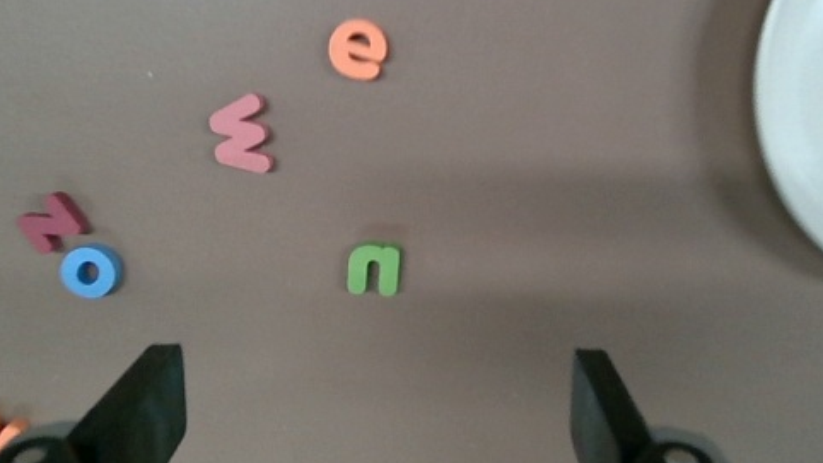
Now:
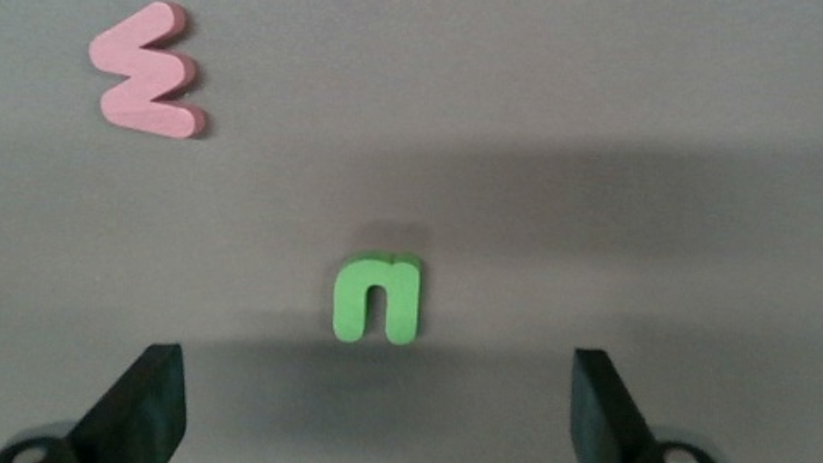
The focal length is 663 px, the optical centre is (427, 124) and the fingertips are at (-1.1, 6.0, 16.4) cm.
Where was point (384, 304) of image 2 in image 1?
[377, 272]
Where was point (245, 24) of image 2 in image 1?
[298, 106]
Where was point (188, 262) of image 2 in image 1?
[260, 246]
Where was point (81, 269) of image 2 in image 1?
[196, 249]
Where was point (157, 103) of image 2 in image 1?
[247, 152]
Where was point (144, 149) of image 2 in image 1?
[237, 178]
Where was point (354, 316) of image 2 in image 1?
[359, 279]
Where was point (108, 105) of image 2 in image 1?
[218, 152]
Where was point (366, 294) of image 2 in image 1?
[367, 266]
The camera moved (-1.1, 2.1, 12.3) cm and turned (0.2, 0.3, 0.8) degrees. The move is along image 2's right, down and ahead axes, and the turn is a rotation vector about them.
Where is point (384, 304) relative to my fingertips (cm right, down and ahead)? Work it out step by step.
Same point in image 1: (377, 272)
Lens distortion: small, but the parallax is too slight for a reliable depth
Depth by eye ≈ 18.9 cm
Right of the camera = (x - centre x) · depth / focal length = (384 - 427) · 18.9 / 663 = -1.2 cm
Down from the camera = (y - centre y) · depth / focal length = (304 - 124) · 18.9 / 663 = 5.1 cm
Offset = (right, down, depth) - fingertips = (-1.2, 5.1, 18.9) - (-1.1, 6.0, 16.4) = (-0.1, -0.9, 2.5) cm
Between the fingers? no
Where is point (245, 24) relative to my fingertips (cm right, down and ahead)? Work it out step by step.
Same point in image 1: (298, 106)
Lens distortion: small
With the camera's turn undone = (298, 106) rotated by (-0.2, -0.3, -0.8) degrees = (294, 110)
Shift in y = 110 - 24 = 86 px
Pixels from centre = 110 - 124 = -14 px
Depth = (focal length · move down - pixels from centre · move ahead) / shift = (663 · 2.1 - (-14) · 12.3) / 86 = (1392.3 - (-172.2)) / 86 = 1564.5 / 86 = 18.2 cm
Right of the camera = (x - centre x) · depth / focal length = (245 - 427) · 18.2 / 663 = -5.0 cm
Down from the camera = (y - centre y) · depth / focal length = (24 - 124) · 18.2 / 663 = -2.7 cm
Offset = (right, down, depth) - fingertips = (-5.0, -2.7, 18.2) - (-1.1, 6.0, 16.4) = (-3.9, -8.7, 1.8) cm
Between the fingers? no
